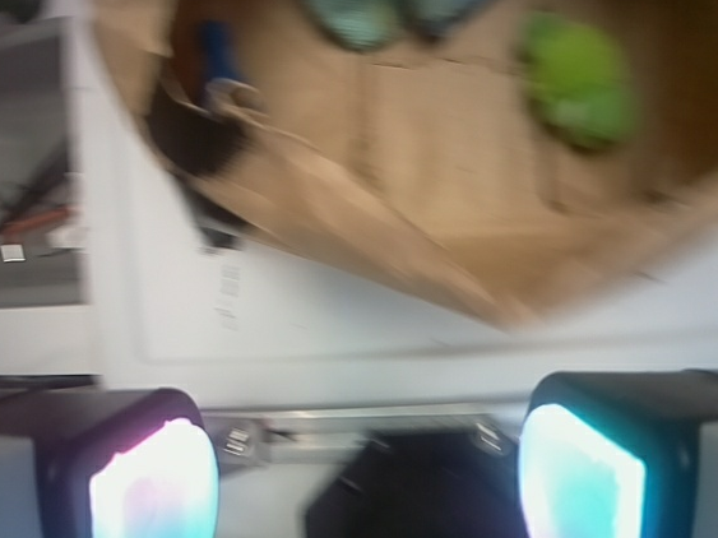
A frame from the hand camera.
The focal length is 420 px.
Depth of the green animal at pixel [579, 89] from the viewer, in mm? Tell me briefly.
The green animal at pixel [579, 89] sits 214 mm from the camera.
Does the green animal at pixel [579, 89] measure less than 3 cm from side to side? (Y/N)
N
